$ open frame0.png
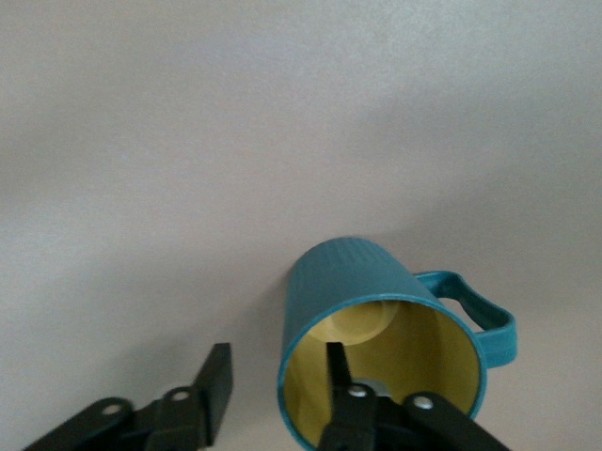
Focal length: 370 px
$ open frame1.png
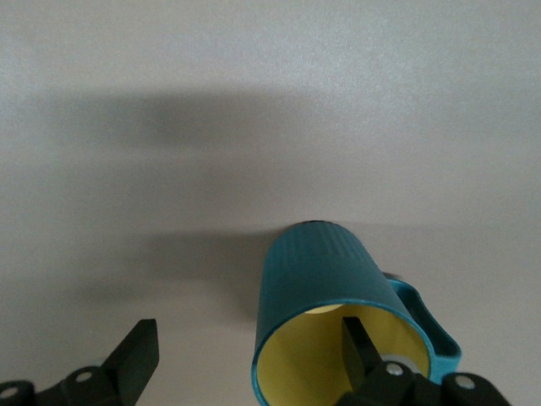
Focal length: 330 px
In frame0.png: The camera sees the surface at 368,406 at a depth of 0.11 meters.
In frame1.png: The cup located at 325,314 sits 0.22 meters from the camera.
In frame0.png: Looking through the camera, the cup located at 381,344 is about 0.21 meters away.
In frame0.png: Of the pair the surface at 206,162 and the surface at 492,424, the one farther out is the surface at 492,424.
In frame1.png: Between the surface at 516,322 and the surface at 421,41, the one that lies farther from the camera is the surface at 516,322.
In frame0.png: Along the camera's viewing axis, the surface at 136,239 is 0.22 meters out.
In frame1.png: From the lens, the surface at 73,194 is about 0.21 meters away.
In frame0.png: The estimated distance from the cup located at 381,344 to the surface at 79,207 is 0.19 meters.
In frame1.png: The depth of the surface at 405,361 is 0.16 meters.
